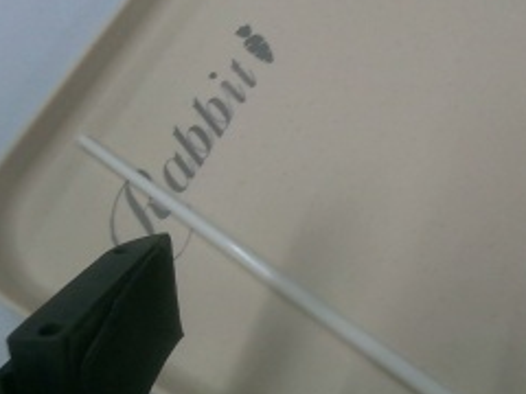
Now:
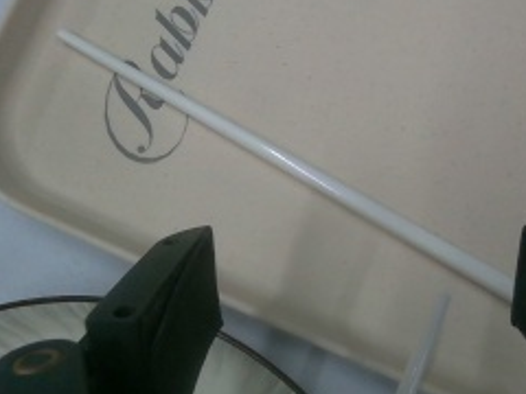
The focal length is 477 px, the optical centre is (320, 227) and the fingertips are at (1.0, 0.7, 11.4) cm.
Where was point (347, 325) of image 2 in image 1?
out of view
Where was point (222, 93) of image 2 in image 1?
[227, 210]
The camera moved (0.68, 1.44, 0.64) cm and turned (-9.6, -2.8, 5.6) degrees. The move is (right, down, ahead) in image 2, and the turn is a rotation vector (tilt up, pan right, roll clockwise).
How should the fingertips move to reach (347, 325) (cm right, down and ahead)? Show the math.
Same point in image 1: out of view, so can't triangulate
Depth: about 15.3 cm
Right of the camera = (x - centre x) * depth / focal length = (347 - 320) * 15.3 / 477 = 0.9 cm
Down from the camera = (y - centre y) * depth / focal length = (325 - 227) * 15.3 / 477 = 3.1 cm
From the fingertips = (right, down, depth) - fingertips = (0.9, 3.1, 15.3) - (1.0, 0.7, 11.4) = (-0.1, 2.4, 3.9) cm
Between the fingers? no
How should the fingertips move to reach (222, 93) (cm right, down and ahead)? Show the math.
Same point in image 1: (227, 210)
Lens distortion: small
Without the rotation = (227, 210) rotated by (9.6, 2.8, -5.6) degrees = (244, 138)
Shift in y = 138 - 93 = 45 px
Pixels from centre = 138 - 227 = -89 px
Depth = (focal length * move down - pixels from centre * move ahead) / shift = (477 * 1.44 - (-89) * 0.64) / 45 = (686.88 - (-56.96)) / 45 = 743.84 / 45 = 16.5 cm
Right of the camera = (x - centre x) * depth / focal length = (222 - 320) * 16.5 / 477 = -3.4 cm
Down from the camera = (y - centre y) * depth / focal length = (93 - 227) * 16.5 / 477 = -4.6 cm
From the fingertips = (right, down, depth) - fingertips = (-3.4, -4.6, 16.5) - (1.0, 0.7, 11.4) = (-4.4, -5.3, 5.1) cm
Between the fingers? no
